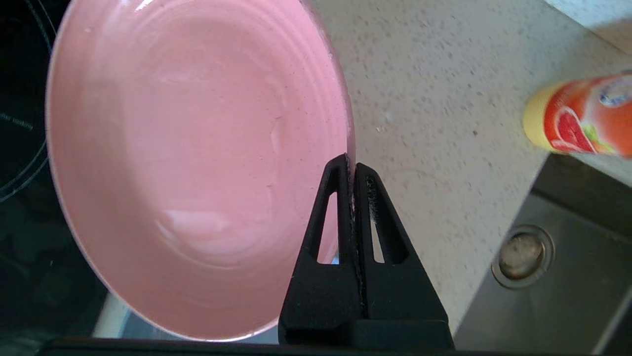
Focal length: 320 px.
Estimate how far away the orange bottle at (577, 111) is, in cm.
22.5
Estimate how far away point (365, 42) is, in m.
0.225
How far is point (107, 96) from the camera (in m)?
0.185
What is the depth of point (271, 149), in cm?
17.5
